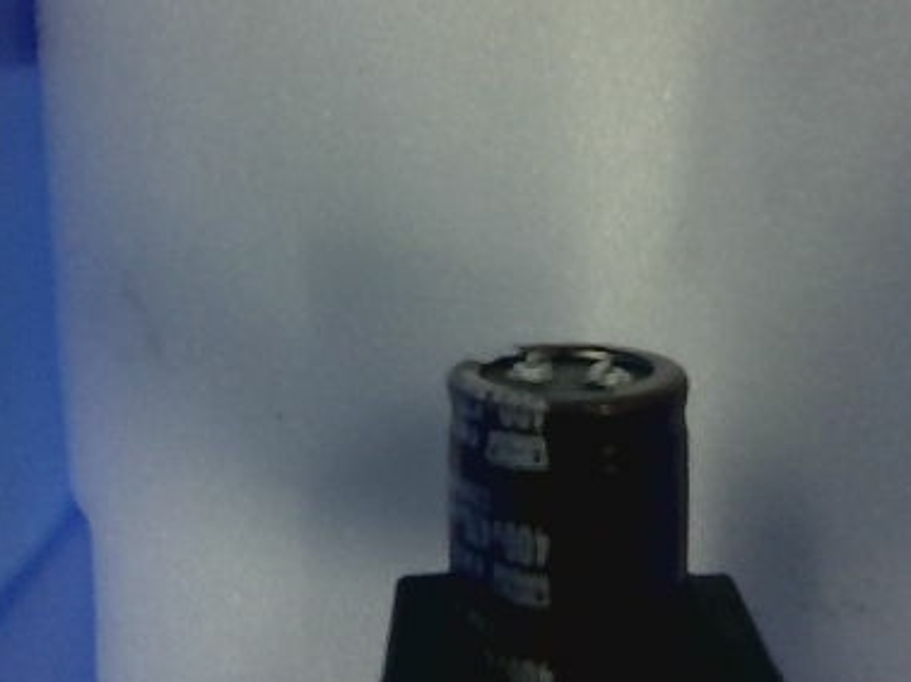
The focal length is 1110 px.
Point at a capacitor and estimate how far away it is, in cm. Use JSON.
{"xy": [567, 447], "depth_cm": 12.7}
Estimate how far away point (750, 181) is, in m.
0.171
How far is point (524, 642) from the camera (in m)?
0.129
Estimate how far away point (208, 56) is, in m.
0.171
